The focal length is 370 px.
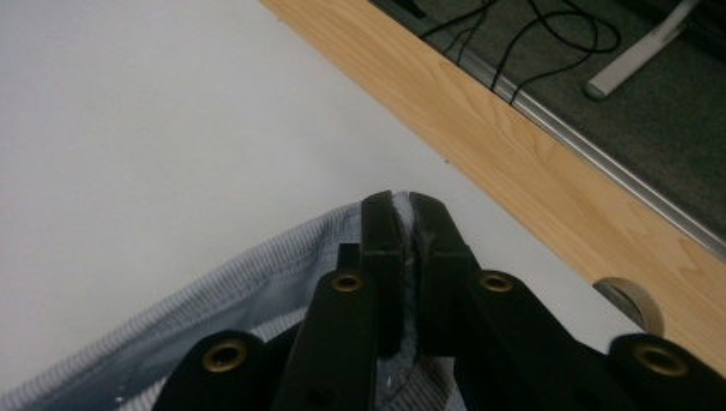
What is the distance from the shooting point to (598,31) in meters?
1.337

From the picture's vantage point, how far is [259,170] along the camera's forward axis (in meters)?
0.260

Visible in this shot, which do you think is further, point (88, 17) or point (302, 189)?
point (88, 17)

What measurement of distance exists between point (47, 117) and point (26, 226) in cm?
9.0

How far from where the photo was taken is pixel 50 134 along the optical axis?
26.5 centimetres

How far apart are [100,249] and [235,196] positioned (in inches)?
3.41

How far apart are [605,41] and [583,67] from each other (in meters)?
0.179

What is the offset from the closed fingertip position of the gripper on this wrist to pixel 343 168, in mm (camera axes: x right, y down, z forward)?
(-22, -32, 151)

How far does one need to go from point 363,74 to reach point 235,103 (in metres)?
0.116

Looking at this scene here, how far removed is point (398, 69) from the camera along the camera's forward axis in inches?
13.26

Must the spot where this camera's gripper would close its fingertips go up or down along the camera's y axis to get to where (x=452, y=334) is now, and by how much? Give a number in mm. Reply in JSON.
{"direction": "down", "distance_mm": 22}

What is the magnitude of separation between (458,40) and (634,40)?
645 mm

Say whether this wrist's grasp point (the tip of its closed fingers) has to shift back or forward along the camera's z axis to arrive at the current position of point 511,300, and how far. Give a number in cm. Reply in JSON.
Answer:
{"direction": "back", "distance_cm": 4.5}

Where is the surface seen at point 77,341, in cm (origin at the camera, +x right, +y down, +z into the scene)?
(-15.8, 7.6, 20.5)

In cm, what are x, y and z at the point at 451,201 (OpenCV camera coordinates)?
(6.1, -0.3, 25.5)

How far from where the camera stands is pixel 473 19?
1336 millimetres

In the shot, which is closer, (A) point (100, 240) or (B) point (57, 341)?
(B) point (57, 341)

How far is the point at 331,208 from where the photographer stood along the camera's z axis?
0.814ft

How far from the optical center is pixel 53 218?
23.7cm

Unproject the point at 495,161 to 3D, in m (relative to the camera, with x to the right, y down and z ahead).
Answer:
(0.106, -0.034, 0.297)

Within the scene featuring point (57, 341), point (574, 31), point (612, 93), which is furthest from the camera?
point (574, 31)

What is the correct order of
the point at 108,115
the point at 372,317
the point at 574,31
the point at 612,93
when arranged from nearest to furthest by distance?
the point at 372,317
the point at 108,115
the point at 612,93
the point at 574,31

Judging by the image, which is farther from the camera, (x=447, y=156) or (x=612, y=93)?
(x=612, y=93)

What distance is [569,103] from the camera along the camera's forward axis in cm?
117.1

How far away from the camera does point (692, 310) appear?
24.8cm

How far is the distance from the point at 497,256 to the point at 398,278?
0.573ft

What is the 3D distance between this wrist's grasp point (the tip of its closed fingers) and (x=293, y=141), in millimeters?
178
